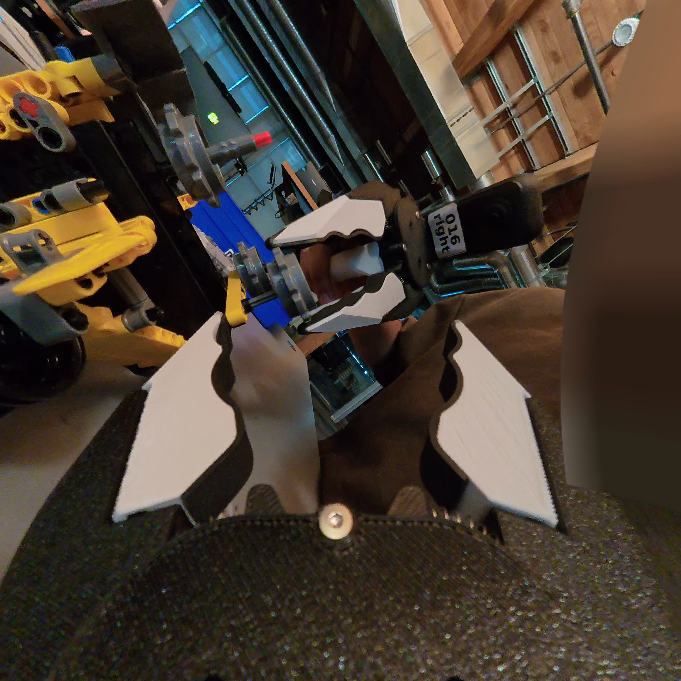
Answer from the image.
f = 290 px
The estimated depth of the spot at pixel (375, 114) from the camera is 157 inches.
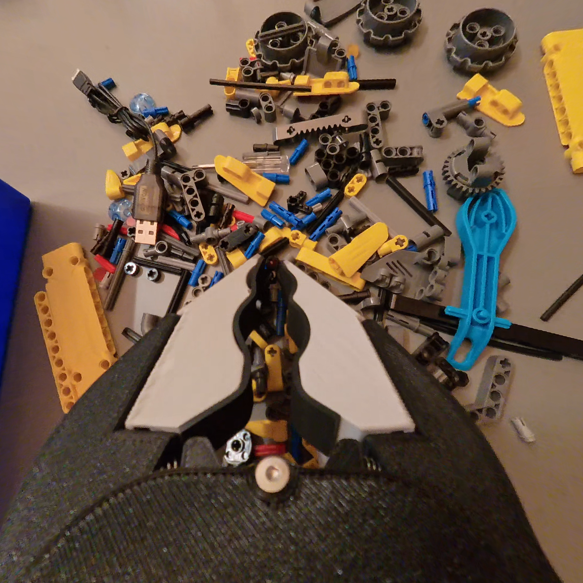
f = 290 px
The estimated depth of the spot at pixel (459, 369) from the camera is 6 inches.
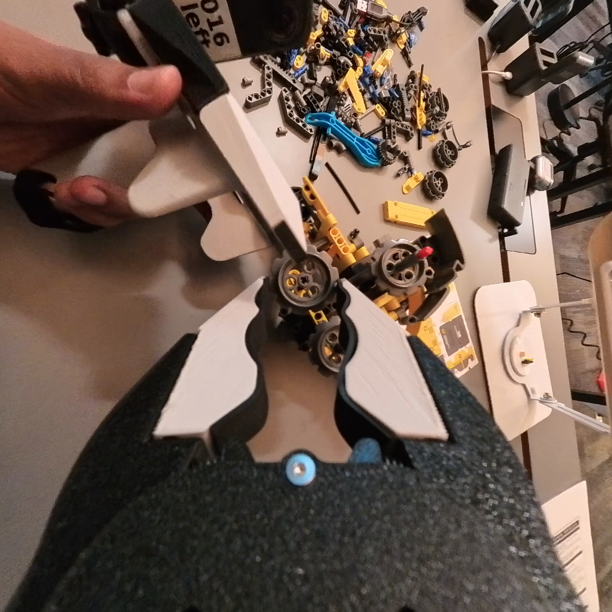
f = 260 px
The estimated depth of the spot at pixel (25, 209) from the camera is 6 inches.
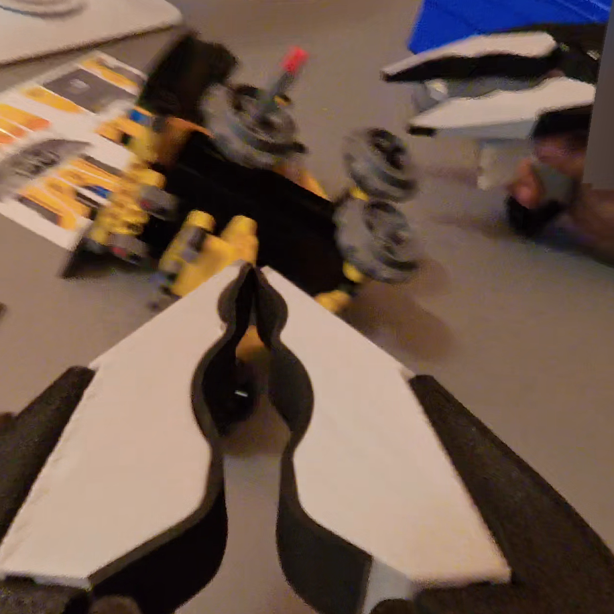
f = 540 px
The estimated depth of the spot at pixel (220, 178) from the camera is 9 inches.
